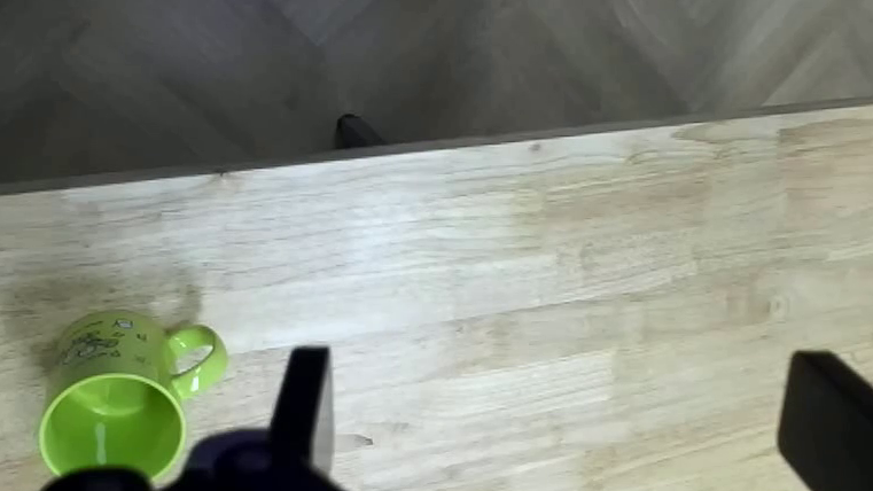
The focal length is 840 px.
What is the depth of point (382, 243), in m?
0.623
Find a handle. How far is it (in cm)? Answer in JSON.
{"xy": [194, 336], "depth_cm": 58.2}
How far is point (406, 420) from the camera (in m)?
0.689
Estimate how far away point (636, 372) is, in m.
0.741
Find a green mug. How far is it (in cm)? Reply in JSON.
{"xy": [111, 422], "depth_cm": 59.5}
